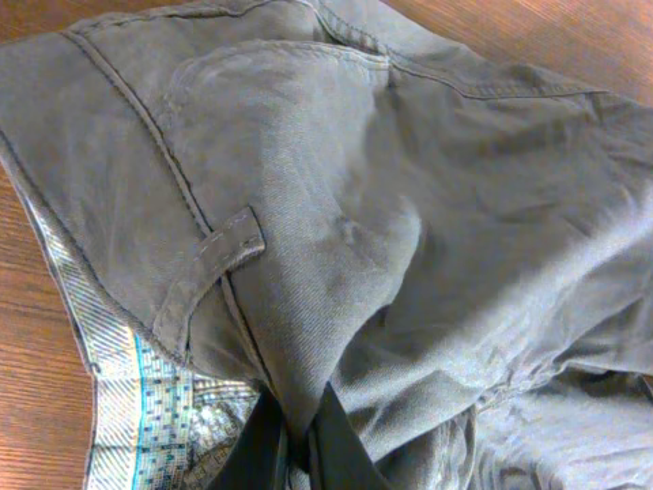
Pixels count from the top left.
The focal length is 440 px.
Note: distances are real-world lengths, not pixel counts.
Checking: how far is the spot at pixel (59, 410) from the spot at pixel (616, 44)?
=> around 44.8 cm
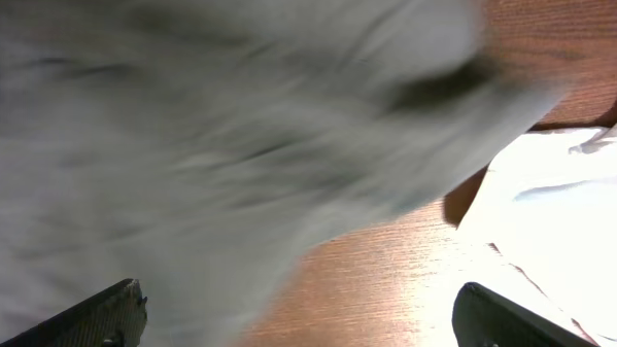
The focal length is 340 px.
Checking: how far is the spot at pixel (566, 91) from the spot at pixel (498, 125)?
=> around 5.2 cm
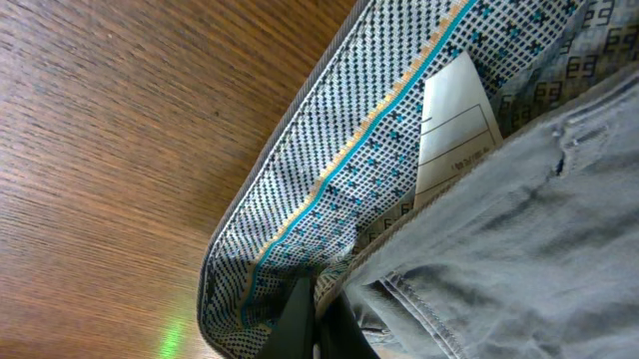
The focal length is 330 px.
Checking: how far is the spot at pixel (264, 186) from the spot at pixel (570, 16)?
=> around 8.8 cm
